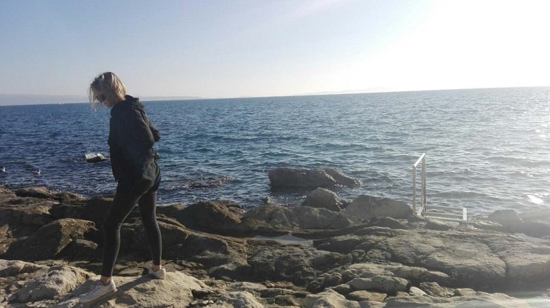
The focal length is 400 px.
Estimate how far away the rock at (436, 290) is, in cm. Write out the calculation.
Opposite edges: (421, 282), (449, 297)
Real size ≈ 34.8 cm
Size in the image = √((449 − 421)² + (297 − 282)²) = 32 px
Distance from the camera = focal length × real size / size in the image = 400 × 34.8 / 32 = 435.0 cm
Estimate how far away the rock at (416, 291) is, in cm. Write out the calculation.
Opposite edges: (408, 291), (427, 294)
Real size ≈ 20.1 cm
Size in the image = √((427 − 408)² + (294 − 291)²) = 19 px
Distance from the camera = focal length × real size / size in the image = 400 × 20.1 / 19 = 423.2 cm
